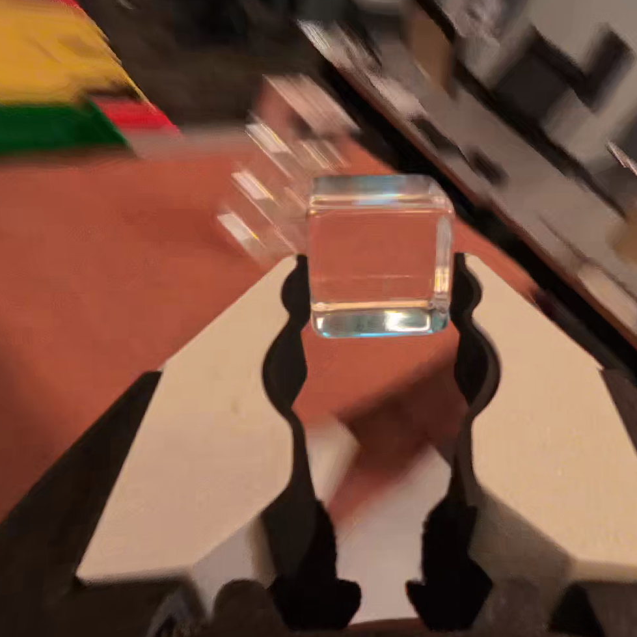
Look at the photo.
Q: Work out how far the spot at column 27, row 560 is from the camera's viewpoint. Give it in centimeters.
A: Approximately 7 centimeters
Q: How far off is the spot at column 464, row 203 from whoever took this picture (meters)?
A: Approximately 2.42 meters
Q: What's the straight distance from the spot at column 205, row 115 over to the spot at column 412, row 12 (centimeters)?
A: Approximately 129 centimeters
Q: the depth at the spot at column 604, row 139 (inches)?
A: Approximately 166 inches
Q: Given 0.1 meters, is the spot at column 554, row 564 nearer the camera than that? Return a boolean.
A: True
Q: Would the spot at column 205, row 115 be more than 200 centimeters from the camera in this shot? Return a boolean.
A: True
